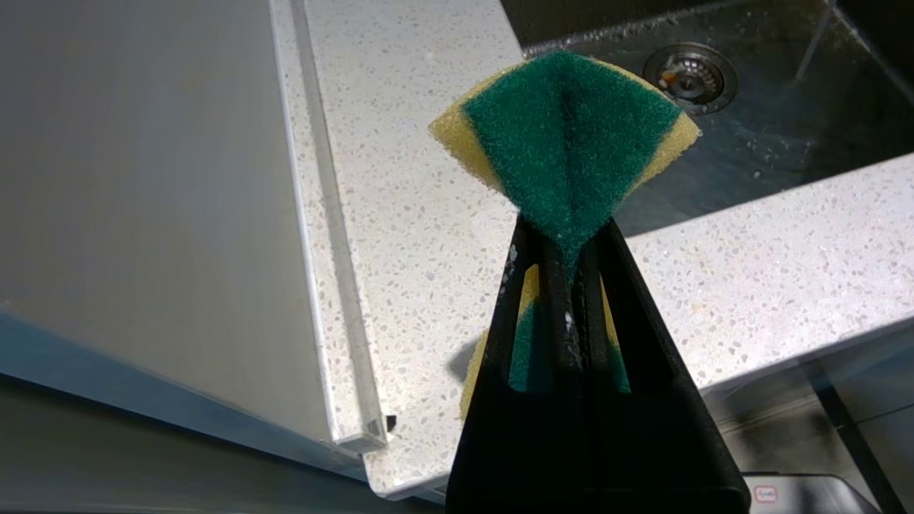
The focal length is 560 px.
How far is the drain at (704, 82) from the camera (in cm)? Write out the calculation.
True size ~ 11.5 cm
Edges: (661, 48), (728, 102)
Size in the image = sqrt((728 - 661)**2 + (102 - 48)**2) = 86 px
Depth = focal length * true size / size in the image = 560 * 11.5 / 86 = 74.9 cm
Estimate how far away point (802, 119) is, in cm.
66.9
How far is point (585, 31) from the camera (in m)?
0.73
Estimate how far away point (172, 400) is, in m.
0.17
